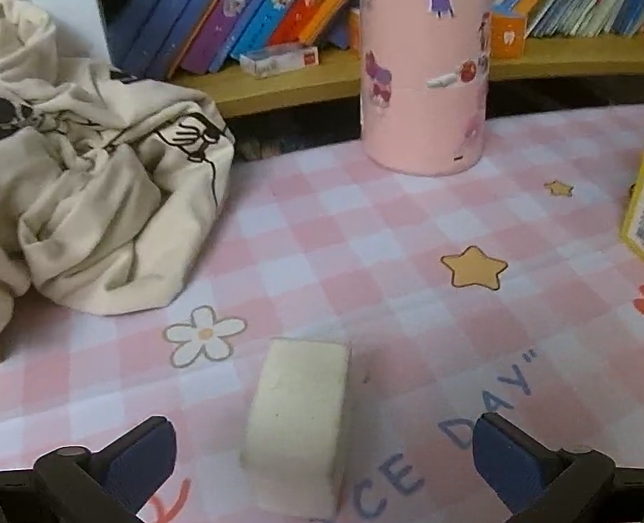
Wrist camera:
**Question:** Along the viewing direction, how far away is pixel (137, 17)?
**Answer:** Looks like 0.363 meters.

**Question:** between pixel (196, 10) and pixel (355, 503) which is further from camera
**Answer:** I'd go with pixel (196, 10).

**Question:** Report the depth value at pixel (428, 375).
**Answer:** It's roughly 0.218 meters from the lens.

**Question:** Compare the depth of pixel (290, 414) and pixel (140, 114). Which is farther?
**Answer:** Pixel (140, 114) is further away.

**Question:** Tell me the distance from the viewpoint to pixel (286, 148).
**Answer:** About 0.392 meters from the camera.

